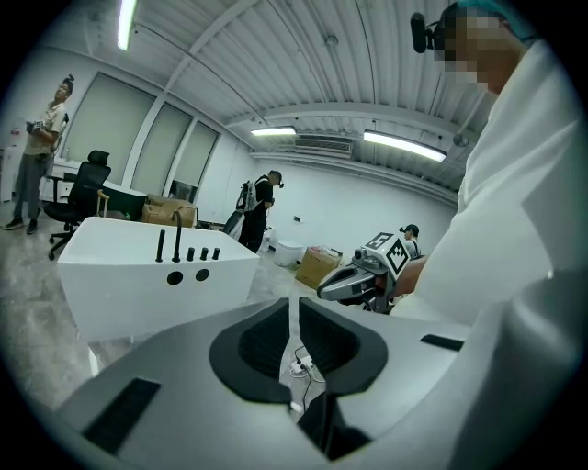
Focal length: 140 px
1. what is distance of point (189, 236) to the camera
Around 1.2 m.
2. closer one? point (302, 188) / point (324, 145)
Point (324, 145).
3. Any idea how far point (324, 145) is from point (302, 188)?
Around 1.3 m.
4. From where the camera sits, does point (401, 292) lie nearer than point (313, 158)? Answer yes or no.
Yes.
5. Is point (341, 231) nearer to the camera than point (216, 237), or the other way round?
Point (216, 237).
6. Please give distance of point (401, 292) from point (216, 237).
Around 1.6 m.
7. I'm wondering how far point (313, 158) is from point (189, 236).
Around 2.9 m.
